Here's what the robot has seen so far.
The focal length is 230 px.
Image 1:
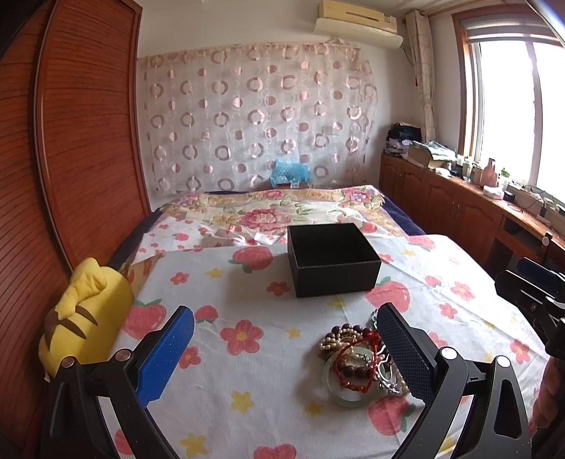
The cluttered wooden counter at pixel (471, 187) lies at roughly 1.13 m from the camera.
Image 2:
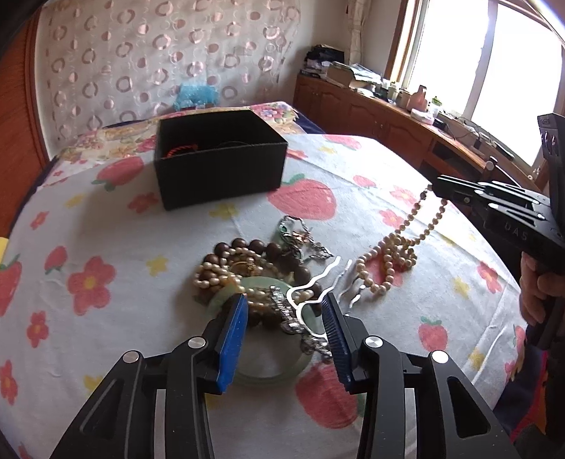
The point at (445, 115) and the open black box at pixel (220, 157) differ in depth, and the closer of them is the open black box at pixel (220, 157).
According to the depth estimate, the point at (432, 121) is 1.10 m from the camera.
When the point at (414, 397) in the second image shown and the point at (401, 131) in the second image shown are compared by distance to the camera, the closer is the point at (414, 397) in the second image shown.
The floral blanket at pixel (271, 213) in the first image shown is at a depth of 1.29 m.
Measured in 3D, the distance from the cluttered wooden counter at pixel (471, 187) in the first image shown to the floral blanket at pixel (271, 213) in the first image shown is 1.37 m.
